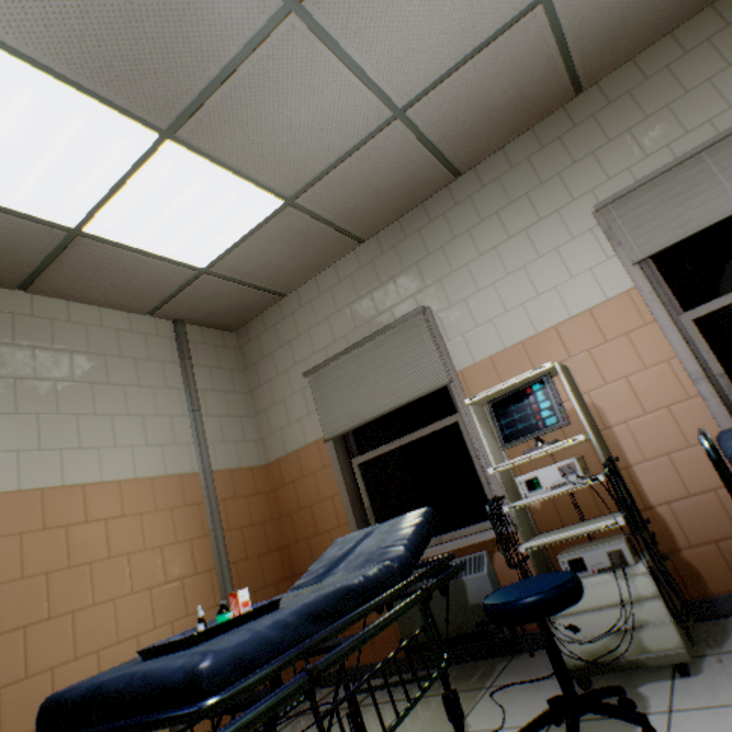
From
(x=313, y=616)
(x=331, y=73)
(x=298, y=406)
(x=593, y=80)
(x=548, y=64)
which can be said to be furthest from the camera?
(x=298, y=406)

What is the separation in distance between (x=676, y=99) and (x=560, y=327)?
5.39 feet

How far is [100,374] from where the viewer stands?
3.76 metres

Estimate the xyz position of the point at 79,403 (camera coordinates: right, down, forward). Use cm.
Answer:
(-206, 25, 354)

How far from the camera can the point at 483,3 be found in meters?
2.45

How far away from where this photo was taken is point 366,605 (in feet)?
6.70

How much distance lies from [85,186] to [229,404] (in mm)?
2371

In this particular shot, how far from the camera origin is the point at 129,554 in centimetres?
341

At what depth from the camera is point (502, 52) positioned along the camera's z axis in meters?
2.78

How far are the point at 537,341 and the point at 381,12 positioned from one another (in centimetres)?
223

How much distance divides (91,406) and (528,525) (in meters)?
3.12

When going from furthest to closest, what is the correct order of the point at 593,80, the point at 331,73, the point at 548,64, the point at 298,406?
1. the point at 298,406
2. the point at 593,80
3. the point at 548,64
4. the point at 331,73

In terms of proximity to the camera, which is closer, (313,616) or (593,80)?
(313,616)

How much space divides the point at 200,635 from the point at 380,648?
256cm

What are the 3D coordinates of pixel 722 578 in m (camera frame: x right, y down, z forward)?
(1.95, 1.15, 2.72)

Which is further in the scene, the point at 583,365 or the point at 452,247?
the point at 452,247

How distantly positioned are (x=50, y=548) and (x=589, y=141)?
441cm

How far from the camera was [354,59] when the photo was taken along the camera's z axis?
2543 mm

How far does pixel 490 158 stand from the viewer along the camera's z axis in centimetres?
369

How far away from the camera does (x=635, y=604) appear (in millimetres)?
2334

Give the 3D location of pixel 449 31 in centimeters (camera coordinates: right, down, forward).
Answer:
(47, -186, 255)

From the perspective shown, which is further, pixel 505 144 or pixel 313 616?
pixel 505 144

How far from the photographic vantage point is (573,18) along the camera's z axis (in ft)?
8.89
